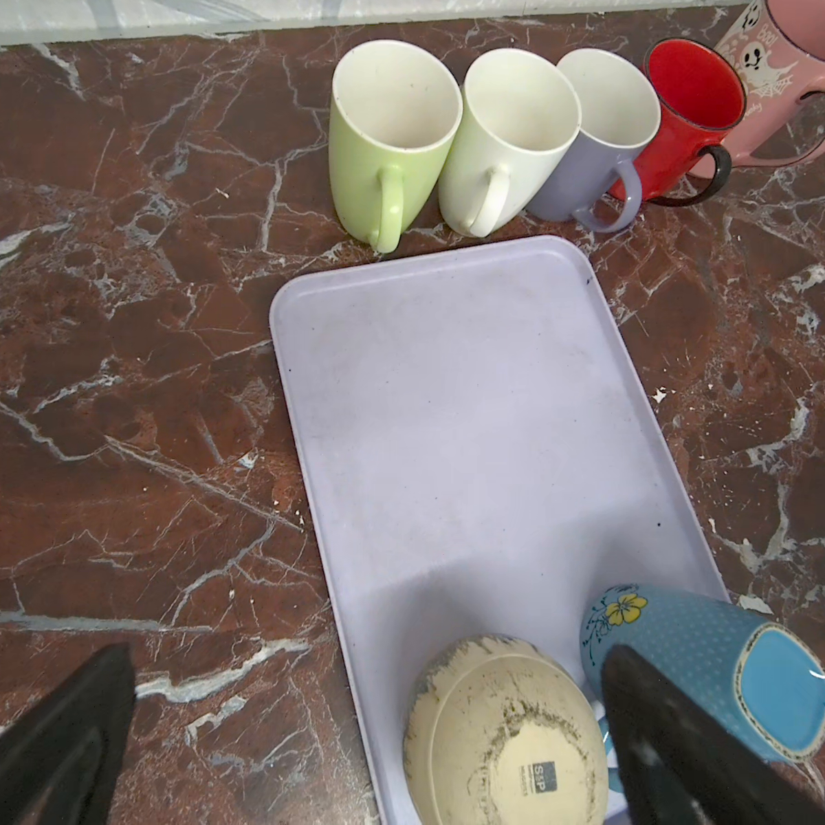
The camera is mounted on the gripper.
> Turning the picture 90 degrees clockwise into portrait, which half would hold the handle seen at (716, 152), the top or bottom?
Bottom
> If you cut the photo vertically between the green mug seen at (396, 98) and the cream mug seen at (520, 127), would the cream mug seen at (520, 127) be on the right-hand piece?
Yes
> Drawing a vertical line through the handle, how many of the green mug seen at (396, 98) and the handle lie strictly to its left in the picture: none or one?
One
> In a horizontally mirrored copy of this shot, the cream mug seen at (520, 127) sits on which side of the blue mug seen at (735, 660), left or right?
Right
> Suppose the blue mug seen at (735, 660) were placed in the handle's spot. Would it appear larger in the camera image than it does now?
No
